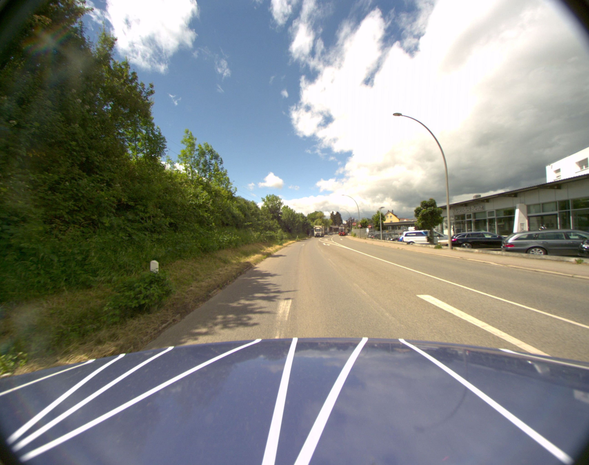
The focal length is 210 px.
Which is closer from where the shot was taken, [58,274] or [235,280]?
[58,274]

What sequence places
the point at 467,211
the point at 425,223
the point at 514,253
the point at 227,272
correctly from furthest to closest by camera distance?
1. the point at 467,211
2. the point at 425,223
3. the point at 514,253
4. the point at 227,272

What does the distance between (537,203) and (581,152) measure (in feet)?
48.2

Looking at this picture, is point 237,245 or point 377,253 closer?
point 237,245

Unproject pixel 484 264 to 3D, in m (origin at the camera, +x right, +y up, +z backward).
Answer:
(8.61, -1.34, -9.43)

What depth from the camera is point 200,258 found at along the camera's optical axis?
908cm

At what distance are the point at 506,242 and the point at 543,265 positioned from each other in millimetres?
3833

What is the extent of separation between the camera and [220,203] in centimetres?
1453

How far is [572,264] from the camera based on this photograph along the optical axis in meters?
8.08

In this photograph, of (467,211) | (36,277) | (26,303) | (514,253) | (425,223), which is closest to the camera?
(26,303)

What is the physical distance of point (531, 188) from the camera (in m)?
19.2

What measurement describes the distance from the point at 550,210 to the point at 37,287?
1282 inches

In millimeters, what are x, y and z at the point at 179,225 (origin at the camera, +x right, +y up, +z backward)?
(-5216, 410, -9269)

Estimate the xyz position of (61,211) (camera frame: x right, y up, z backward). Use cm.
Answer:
(-549, 56, -484)

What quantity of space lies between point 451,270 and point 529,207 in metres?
22.2

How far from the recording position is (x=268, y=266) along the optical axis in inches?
414

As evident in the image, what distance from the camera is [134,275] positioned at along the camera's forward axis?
211 inches

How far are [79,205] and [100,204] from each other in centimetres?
40

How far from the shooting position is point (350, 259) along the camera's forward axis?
1200cm

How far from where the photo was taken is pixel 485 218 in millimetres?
26332

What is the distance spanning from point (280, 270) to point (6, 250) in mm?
7318

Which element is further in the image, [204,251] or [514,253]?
[514,253]

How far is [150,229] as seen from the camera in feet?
23.2
